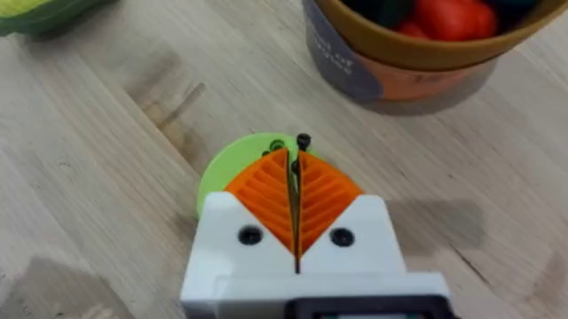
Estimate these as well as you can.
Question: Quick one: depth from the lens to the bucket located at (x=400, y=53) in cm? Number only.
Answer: 14.5

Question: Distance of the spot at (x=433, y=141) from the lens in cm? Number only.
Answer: 22.6

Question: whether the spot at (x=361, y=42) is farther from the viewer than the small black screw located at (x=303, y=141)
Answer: no

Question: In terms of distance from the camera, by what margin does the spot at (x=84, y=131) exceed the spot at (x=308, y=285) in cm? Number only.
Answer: 12.2

